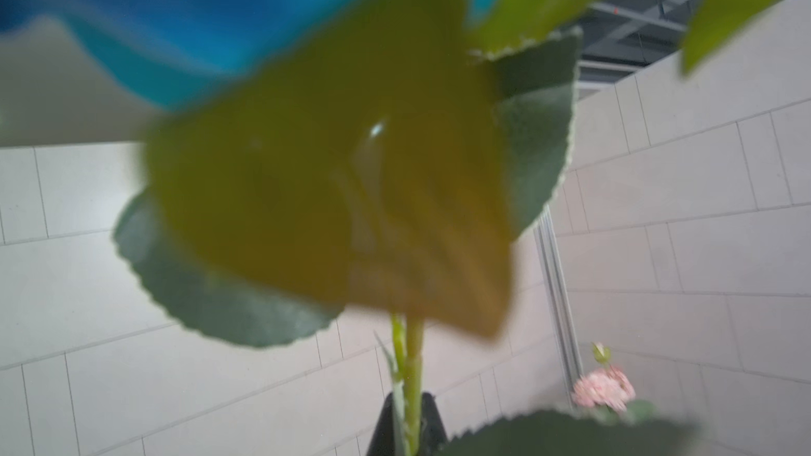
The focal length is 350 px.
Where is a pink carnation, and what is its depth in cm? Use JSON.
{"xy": [602, 387], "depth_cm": 53.8}
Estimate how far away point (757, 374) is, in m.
0.555
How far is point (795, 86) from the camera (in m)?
0.482
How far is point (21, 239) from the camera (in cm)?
42.0
